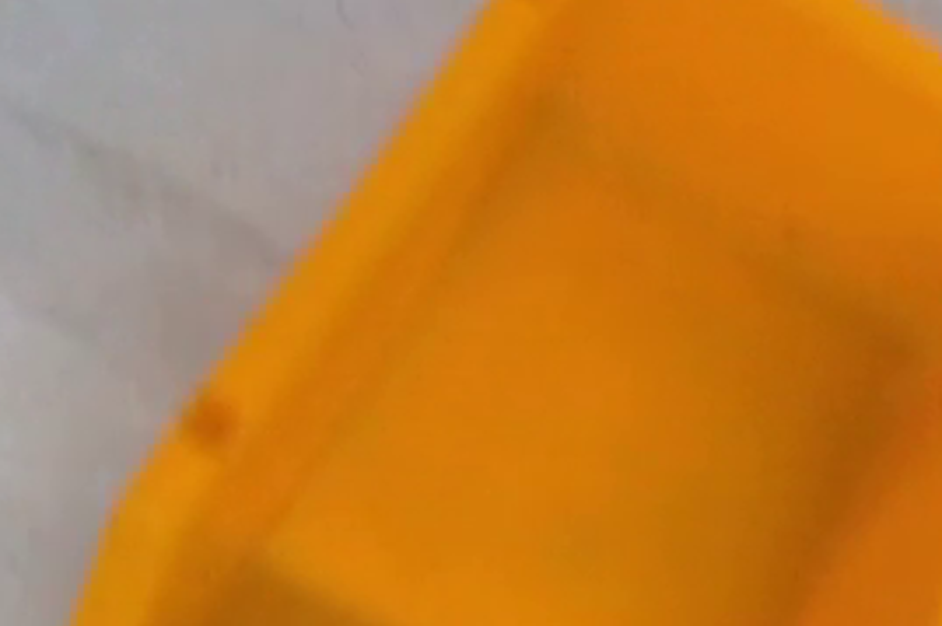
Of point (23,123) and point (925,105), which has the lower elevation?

Point (23,123).

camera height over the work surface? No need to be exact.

11 in.

